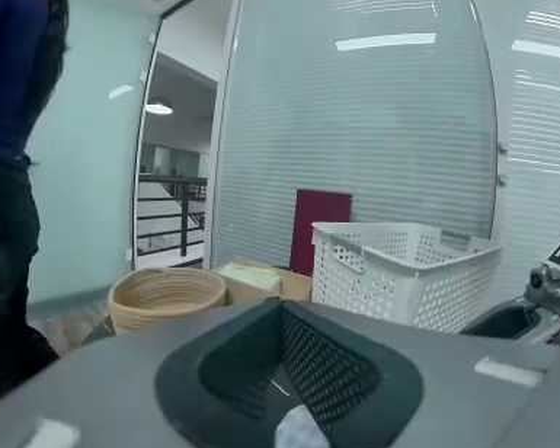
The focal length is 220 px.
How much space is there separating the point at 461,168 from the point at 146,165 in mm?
2455

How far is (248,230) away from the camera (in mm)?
989

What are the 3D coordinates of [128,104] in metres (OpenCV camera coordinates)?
(-1.175, -0.895, 1.338)

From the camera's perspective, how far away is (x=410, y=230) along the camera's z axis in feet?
1.889

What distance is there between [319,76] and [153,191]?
200.3 cm

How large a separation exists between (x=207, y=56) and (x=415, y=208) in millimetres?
2530

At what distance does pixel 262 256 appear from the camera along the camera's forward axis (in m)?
0.968

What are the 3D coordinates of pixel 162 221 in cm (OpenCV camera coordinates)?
(-124.7, -0.3, 217.5)

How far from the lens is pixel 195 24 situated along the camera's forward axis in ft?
5.295

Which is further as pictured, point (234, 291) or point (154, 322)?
point (234, 291)

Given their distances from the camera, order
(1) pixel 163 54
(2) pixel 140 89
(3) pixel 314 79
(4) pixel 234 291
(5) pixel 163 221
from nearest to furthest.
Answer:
(4) pixel 234 291 < (3) pixel 314 79 < (2) pixel 140 89 < (1) pixel 163 54 < (5) pixel 163 221

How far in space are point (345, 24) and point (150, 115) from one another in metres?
2.048

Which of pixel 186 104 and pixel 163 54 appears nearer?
pixel 163 54

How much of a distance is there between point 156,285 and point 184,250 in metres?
2.228

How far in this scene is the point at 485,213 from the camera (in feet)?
1.811

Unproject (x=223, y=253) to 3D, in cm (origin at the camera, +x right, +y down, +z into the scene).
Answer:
(-27.9, 15.0, 107.2)

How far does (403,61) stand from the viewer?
23.33 inches

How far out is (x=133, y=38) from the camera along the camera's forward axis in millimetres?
1164

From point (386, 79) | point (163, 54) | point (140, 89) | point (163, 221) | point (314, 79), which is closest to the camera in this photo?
point (386, 79)

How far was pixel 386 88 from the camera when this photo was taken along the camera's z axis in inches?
25.22

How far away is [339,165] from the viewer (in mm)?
764

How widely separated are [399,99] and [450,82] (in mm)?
192

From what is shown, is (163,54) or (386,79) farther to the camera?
(163,54)
